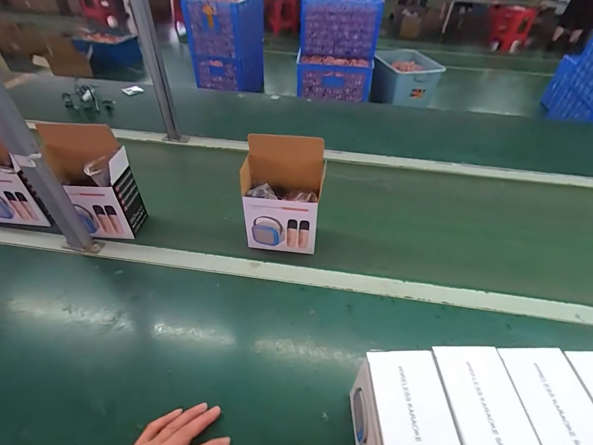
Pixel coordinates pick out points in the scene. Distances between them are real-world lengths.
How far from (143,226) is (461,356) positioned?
2.225ft

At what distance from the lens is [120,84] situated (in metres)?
1.399

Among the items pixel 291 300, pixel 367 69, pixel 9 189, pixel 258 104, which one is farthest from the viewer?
pixel 367 69

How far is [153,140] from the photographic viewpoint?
3.348ft

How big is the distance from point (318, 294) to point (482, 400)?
1.015 feet

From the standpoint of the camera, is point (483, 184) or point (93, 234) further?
point (483, 184)

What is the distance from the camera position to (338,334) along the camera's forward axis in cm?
55.5

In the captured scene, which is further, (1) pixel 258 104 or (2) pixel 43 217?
(1) pixel 258 104

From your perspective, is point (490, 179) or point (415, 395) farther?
point (490, 179)

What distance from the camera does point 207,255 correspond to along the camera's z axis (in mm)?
675

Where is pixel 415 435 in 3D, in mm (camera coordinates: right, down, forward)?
(120, 215, 327)

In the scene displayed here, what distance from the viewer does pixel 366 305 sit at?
59.1cm

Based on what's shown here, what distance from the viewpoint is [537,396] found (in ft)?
1.157

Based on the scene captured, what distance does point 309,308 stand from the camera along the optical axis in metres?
0.589

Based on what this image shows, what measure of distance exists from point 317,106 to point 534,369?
3.907 feet

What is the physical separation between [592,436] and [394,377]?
19.9 centimetres

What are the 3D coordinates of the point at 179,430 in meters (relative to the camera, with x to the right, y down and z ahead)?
(-0.154, 0.274, 0.426)

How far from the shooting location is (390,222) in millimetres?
741

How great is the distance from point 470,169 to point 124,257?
0.905m

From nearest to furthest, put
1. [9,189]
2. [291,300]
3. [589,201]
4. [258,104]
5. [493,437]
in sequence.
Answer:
[493,437] < [291,300] < [9,189] < [589,201] < [258,104]

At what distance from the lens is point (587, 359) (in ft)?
1.256

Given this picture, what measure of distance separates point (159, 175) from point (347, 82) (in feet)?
7.334

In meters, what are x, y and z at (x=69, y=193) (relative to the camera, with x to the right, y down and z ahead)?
(-0.448, -0.058, 0.636)
